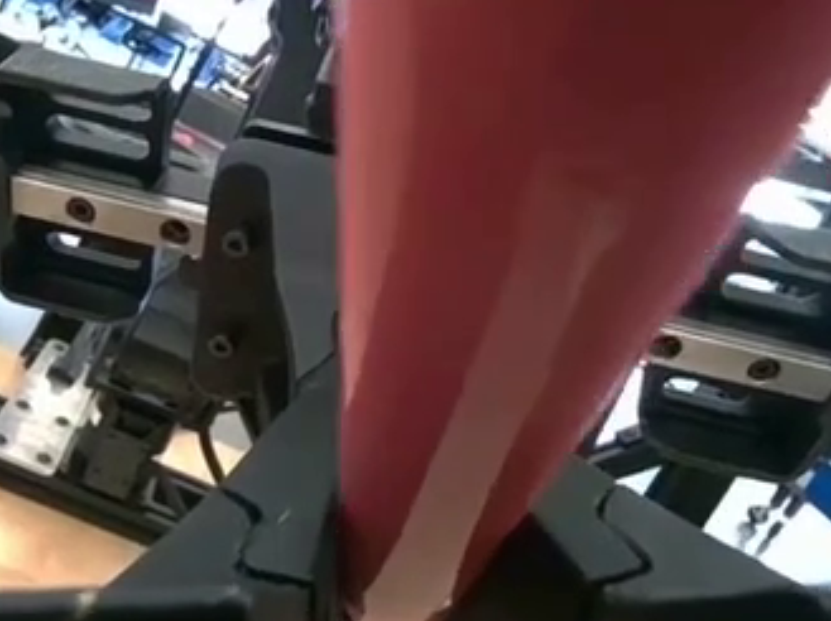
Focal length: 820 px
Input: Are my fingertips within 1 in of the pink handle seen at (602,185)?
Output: Nope
